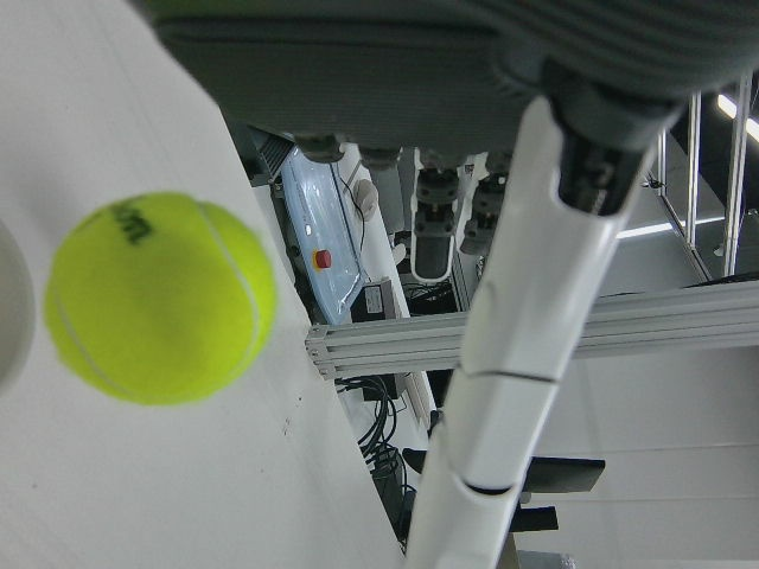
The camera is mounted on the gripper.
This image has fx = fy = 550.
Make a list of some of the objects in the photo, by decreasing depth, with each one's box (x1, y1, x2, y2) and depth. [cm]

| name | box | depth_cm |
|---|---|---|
| white round object | [355, 179, 378, 222] | 121.2 |
| red emergency stop button | [313, 249, 332, 269] | 83.4 |
| aluminum profile beam | [306, 282, 759, 379] | 56.6 |

